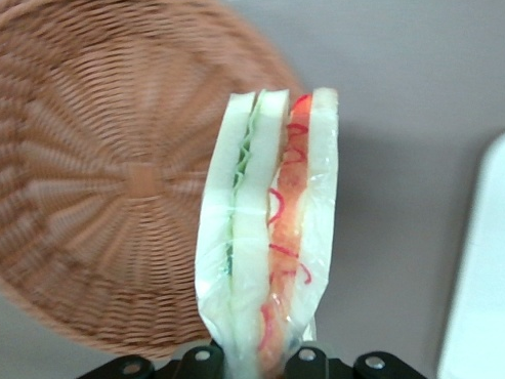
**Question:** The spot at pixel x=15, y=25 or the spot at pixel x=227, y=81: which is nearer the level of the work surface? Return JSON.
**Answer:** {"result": "spot at pixel x=227, y=81"}

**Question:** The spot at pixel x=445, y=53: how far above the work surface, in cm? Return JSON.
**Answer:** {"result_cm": 0.0}

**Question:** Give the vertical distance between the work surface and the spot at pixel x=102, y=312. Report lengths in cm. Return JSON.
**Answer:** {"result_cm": 3.4}

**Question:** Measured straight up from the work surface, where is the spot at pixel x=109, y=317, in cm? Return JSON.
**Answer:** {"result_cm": 3.6}

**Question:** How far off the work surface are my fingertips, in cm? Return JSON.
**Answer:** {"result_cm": 18.5}

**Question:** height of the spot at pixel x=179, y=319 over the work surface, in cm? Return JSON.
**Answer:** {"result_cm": 3.3}

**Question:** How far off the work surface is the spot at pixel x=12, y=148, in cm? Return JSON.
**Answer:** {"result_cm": 1.7}

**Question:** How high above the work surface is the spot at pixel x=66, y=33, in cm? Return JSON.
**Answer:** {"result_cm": 2.8}

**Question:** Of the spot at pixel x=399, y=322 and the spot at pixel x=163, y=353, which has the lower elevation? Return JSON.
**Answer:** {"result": "spot at pixel x=399, y=322"}

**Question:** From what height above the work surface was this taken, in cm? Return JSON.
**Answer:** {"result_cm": 32.4}

